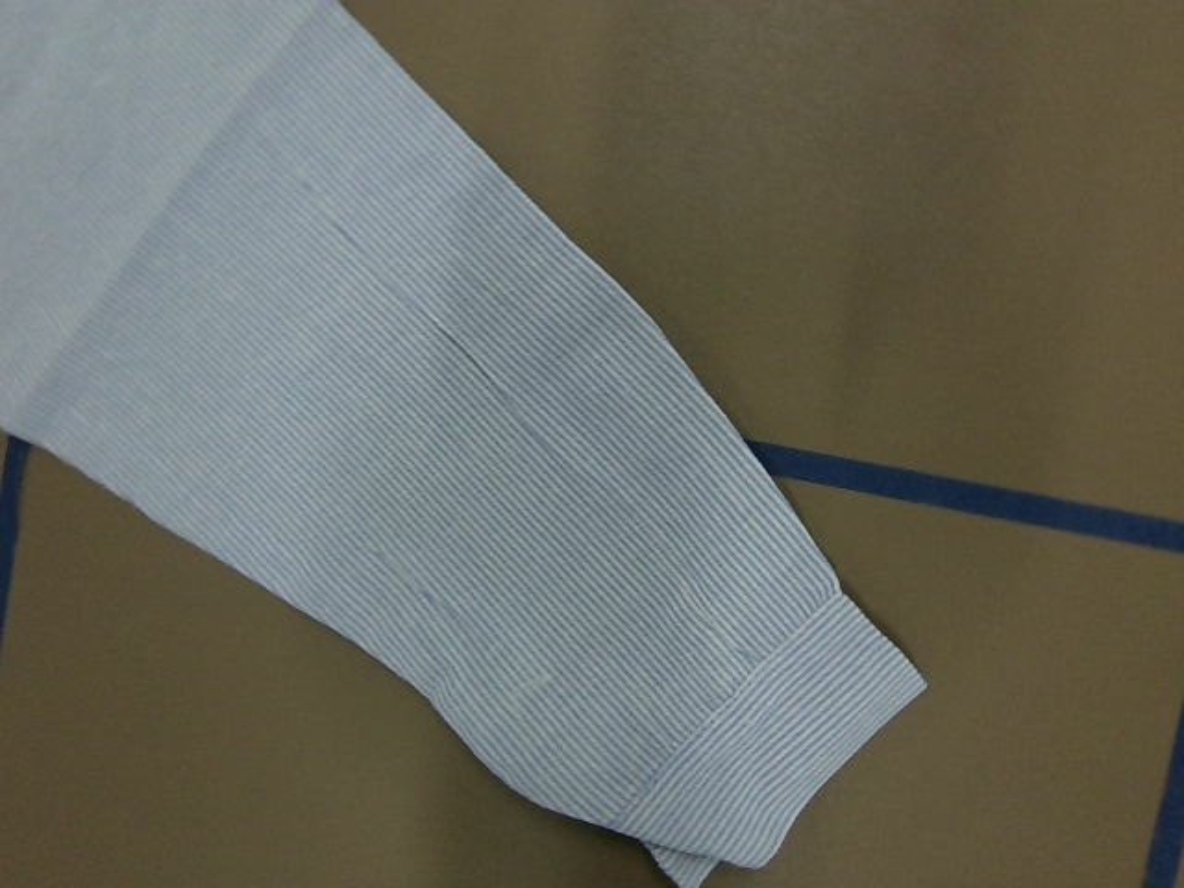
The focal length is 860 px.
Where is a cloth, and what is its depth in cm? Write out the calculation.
Position in the image: (298, 324)
Opposite edges: (244, 574), (572, 245)
Span in the image = sqrt((572 - 244)^2 + (574 - 245)^2) = 465 px
Actual span ≈ 15.7 cm
Depth = focal length * actual span / span in the image = 860 * 15.7 / 465 = 29.0 cm
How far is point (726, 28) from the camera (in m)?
0.27
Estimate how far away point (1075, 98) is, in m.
0.26
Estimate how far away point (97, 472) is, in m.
0.29
